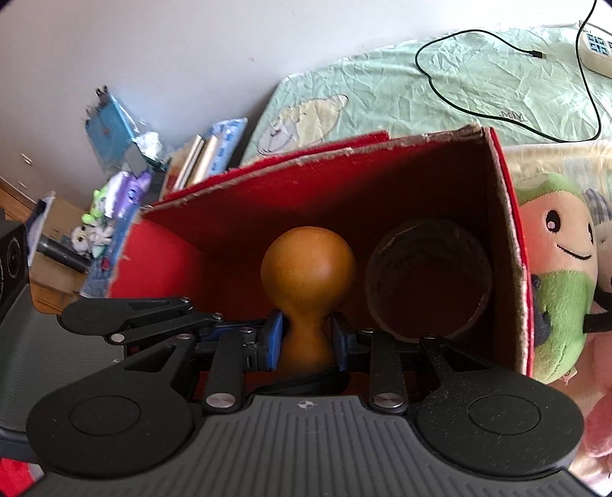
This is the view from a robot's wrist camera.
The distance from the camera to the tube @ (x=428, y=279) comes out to 206 mm.
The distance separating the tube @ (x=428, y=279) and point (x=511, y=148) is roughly 161 mm.
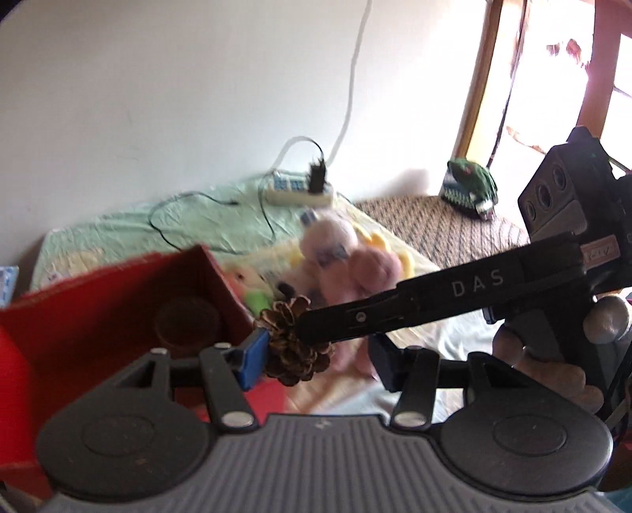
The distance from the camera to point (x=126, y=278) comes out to 267 mm.
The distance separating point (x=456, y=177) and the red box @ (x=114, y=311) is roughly 1276 mm.
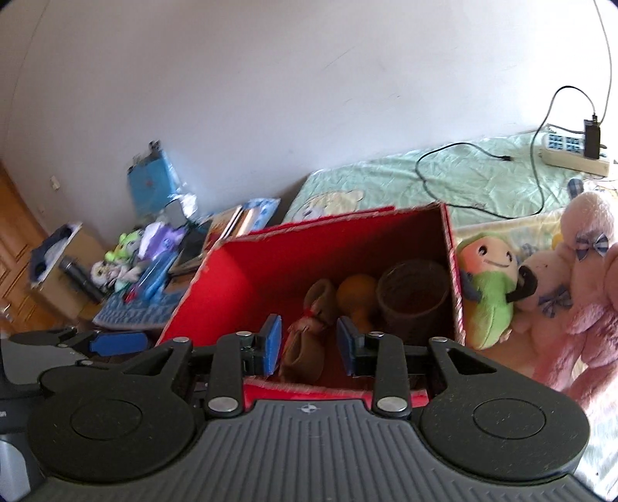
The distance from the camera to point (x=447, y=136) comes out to 583 mm.
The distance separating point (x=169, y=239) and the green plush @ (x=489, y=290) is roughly 796 mm.
